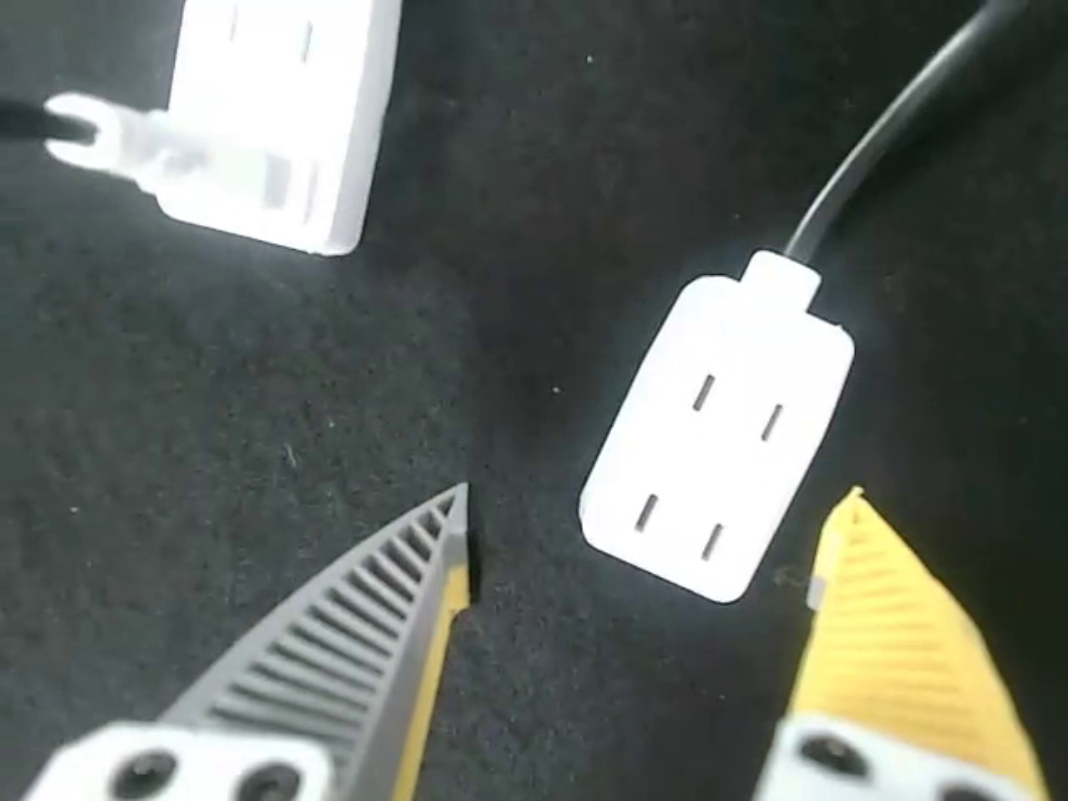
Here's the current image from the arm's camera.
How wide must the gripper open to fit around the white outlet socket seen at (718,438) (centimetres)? 3.1
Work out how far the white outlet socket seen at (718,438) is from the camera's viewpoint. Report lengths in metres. 0.121
